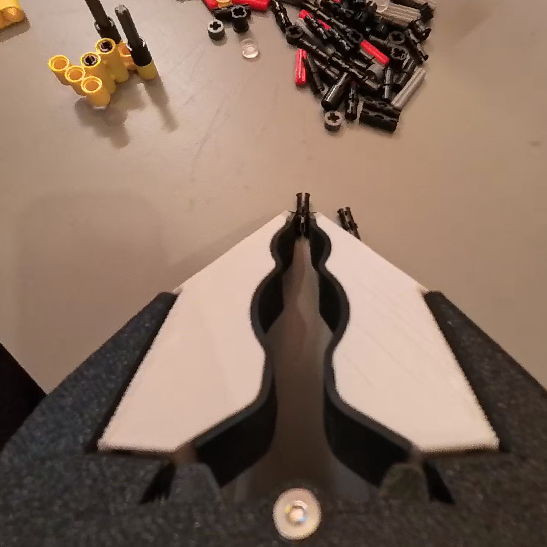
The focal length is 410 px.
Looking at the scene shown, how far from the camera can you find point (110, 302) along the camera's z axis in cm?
14.9

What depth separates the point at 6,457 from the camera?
0.067 m

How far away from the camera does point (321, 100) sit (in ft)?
0.526

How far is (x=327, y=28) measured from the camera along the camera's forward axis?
168 millimetres

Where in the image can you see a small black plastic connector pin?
(302, 206)

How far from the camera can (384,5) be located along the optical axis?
0.564 ft

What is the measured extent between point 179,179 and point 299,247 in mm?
54

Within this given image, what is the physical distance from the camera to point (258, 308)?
95 millimetres

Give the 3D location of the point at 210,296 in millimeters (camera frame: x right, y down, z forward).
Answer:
(-14, 5, 97)

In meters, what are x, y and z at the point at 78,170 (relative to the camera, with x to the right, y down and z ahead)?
(-0.074, -0.041, 0.163)

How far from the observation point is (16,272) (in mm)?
153

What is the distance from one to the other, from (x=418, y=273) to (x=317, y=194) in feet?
0.162

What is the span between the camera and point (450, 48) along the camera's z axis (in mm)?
174
